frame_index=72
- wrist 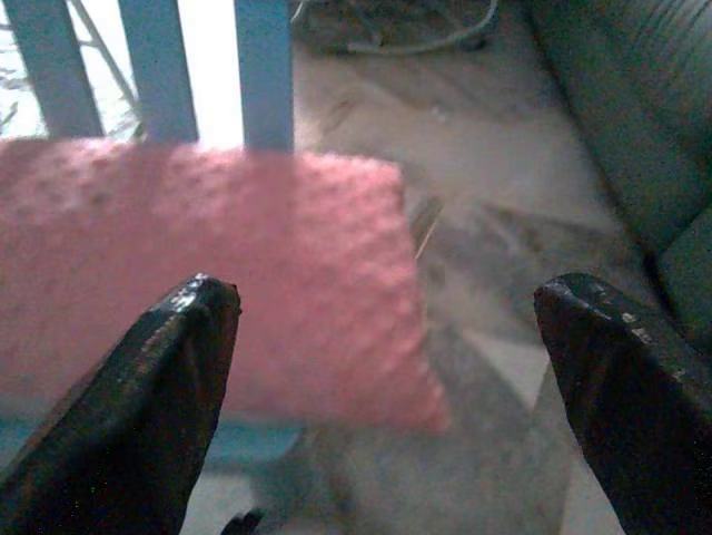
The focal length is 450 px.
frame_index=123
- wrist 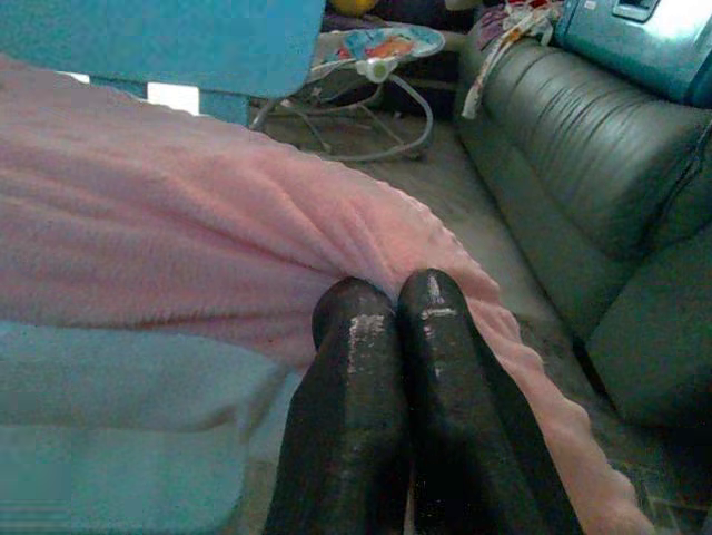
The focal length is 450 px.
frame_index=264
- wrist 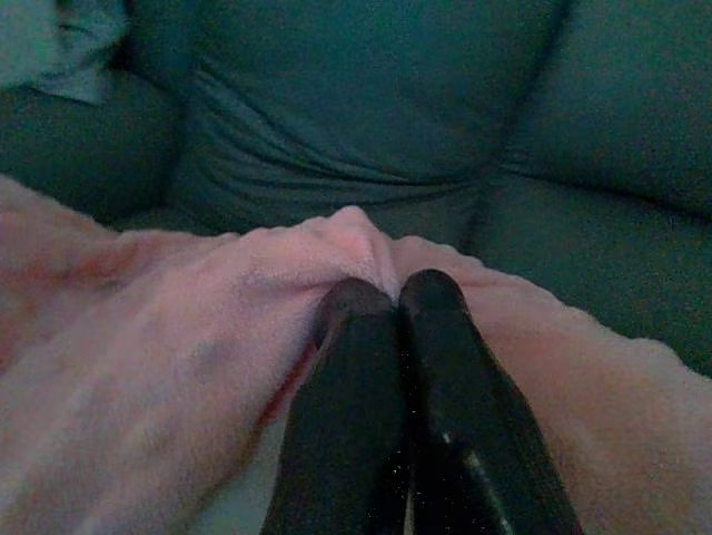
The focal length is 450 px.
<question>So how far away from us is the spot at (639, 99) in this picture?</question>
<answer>around 572 mm</answer>
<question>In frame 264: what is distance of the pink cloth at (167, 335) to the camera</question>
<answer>around 99 mm</answer>
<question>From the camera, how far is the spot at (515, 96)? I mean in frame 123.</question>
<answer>around 1015 mm</answer>
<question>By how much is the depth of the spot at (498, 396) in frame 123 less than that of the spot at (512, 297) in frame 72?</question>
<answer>692 mm</answer>
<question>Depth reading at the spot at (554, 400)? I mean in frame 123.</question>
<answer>around 110 mm</answer>
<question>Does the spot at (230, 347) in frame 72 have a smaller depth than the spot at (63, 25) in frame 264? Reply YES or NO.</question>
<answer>YES</answer>
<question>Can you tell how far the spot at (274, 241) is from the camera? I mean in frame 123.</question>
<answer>around 102 mm</answer>
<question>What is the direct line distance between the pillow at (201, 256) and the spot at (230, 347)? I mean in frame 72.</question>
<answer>around 208 mm</answer>
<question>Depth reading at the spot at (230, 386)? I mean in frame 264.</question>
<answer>around 90 mm</answer>
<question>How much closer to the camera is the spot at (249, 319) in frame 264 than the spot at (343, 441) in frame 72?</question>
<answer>481 mm</answer>
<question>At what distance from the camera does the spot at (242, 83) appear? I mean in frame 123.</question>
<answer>around 400 mm</answer>
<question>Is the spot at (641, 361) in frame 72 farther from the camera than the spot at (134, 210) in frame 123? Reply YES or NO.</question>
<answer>NO</answer>
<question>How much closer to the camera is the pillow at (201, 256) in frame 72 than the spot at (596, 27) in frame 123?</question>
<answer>584 mm</answer>
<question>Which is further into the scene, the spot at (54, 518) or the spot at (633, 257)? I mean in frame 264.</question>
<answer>the spot at (633, 257)</answer>
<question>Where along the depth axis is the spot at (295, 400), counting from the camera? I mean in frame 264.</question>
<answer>around 66 mm</answer>
